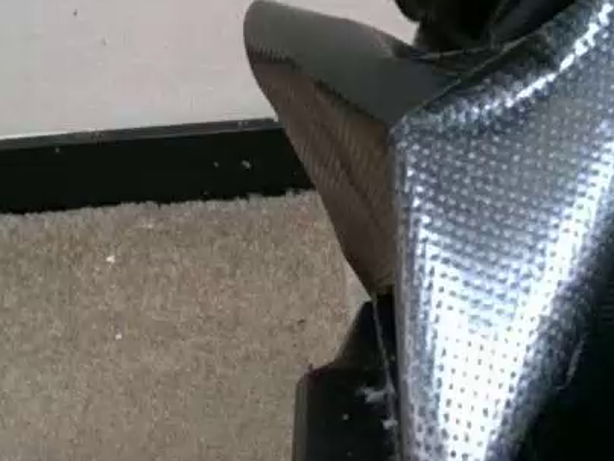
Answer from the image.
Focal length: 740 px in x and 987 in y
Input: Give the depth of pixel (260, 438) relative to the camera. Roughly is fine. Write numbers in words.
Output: Four hundred ninety-four millimetres
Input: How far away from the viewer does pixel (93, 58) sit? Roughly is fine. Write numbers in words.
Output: Five hundred sixty-four millimetres
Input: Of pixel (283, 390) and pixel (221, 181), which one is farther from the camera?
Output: Pixel (221, 181)
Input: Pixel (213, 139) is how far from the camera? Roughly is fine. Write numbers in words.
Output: Six hundred four millimetres
